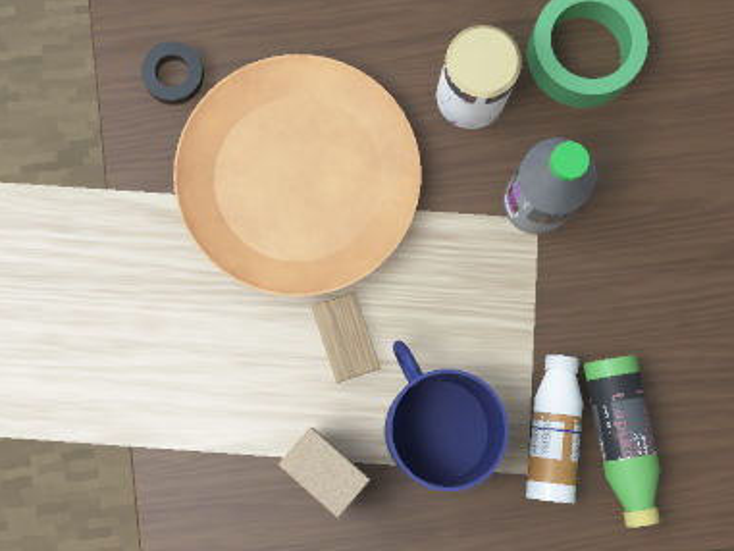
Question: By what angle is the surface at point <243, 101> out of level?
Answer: 29°

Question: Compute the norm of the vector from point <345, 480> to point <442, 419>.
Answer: 0.174 m

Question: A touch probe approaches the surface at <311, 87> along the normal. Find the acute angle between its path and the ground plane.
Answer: 61°

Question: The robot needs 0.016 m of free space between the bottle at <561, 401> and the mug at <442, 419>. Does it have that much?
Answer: yes

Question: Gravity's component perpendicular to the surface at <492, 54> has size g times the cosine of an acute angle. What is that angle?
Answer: 0°

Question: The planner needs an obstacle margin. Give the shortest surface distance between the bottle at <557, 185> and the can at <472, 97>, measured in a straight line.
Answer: 0.055 m

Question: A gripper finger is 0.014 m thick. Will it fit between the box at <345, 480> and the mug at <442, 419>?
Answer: yes

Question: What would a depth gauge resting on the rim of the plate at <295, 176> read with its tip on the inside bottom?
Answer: 0.022 m

